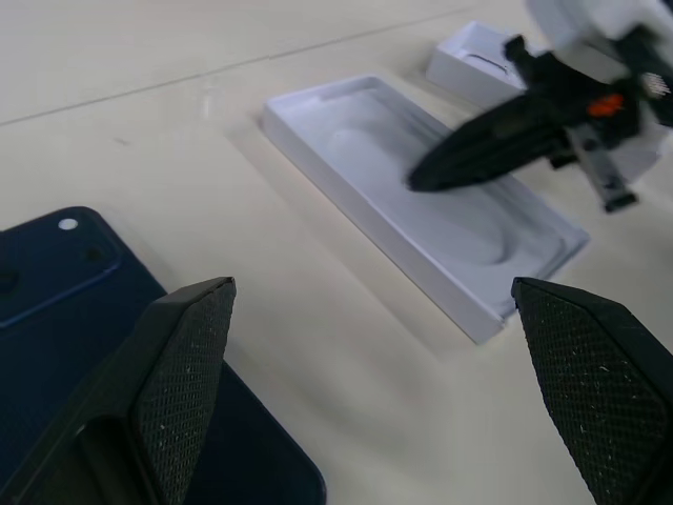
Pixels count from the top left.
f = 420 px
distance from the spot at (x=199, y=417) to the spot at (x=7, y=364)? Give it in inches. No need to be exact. 4
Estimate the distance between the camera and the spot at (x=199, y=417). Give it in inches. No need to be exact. 3
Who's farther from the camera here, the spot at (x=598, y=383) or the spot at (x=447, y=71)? spot at (x=447, y=71)
